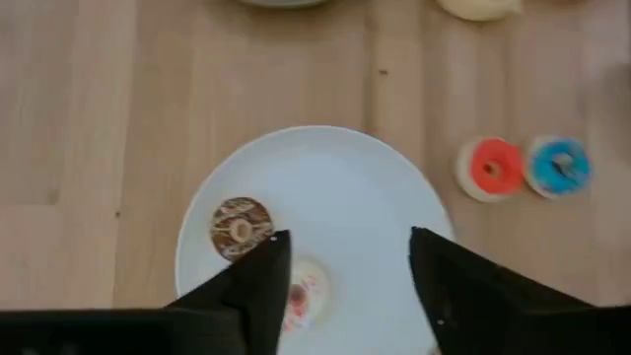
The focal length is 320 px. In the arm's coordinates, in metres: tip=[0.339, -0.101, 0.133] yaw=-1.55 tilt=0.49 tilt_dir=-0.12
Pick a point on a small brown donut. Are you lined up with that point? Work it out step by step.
Small brown donut: at (242, 227)
Where the gripper would land: (319, 230)
Gap right in the picture ≈ -0.055 m
Gap up in the picture ≈ 0.002 m
Picture right, in the arm's axes = (cos(yaw), sin(yaw)) = (cos(-1.55), sin(-1.55)) = (0.021, -1.000)
Picture up, in the arm's axes = (-sin(yaw), cos(yaw)) = (1.000, 0.021)
Move = gap right × picture right + gap up × picture up = -0.055 × (0.021, -1.000) + 0.002 × (1.000, 0.021) = (0.001, 0.055) m
New position = tip + move = (0.339, -0.101) + (0.001, 0.055) = (0.340, -0.046) m
Distance to move = √(0.001² + 0.055²) = 0.055 m
Lined up (within 0.02 m)? 0.055 ≥ 0.02, so no
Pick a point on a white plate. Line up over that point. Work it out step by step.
White plate: at (345, 193)
Where the gripper would land: (319, 230)
Gap right in the picture ≈ 0.020 m
Gap up in the picture ≈ 0.028 m
Picture right, in the arm's axes = (cos(yaw), sin(yaw)) = (cos(-1.55), sin(-1.55)) = (0.021, -1.000)
Picture up, in the arm's axes = (-sin(yaw), cos(yaw)) = (1.000, 0.021)
Move = gap right × picture right + gap up × picture up = 0.020 × (0.021, -1.000) + 0.028 × (1.000, 0.021) = (0.028, -0.019) m
New position = tip + move = (0.339, -0.101) + (0.028, -0.019) = (0.367, -0.120) m
Distance to move = √(0.028² + (-0.019)²) = 0.034 m
Lined up before moving (within 0.02 m)? 0.034 ≥ 0.02, so no
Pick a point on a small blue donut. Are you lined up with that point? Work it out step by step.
Small blue donut: at (559, 166)
Where the gripper would land: (319, 230)
Gap right in the picture ≈ 0.182 m
Gap up in the picture ≈ 0.048 m
Picture right, in the arm's axes = (cos(yaw), sin(yaw)) = (cos(-1.55), sin(-1.55)) = (0.021, -1.000)
Picture up, in the arm's axes = (-sin(yaw), cos(yaw)) = (1.000, 0.021)
Move = gap right × picture right + gap up × picture up = 0.182 × (0.021, -1.000) + 0.048 × (1.000, 0.021) = (0.052, -0.181) m
New position = tip + move = (0.339, -0.101) + (0.052, -0.181) = (0.391, -0.282) m
Distance to move = √(0.052² + (-0.181)²) = 0.188 m
Lined up (within 0.02 m)? 0.188 ≥ 0.02, so no
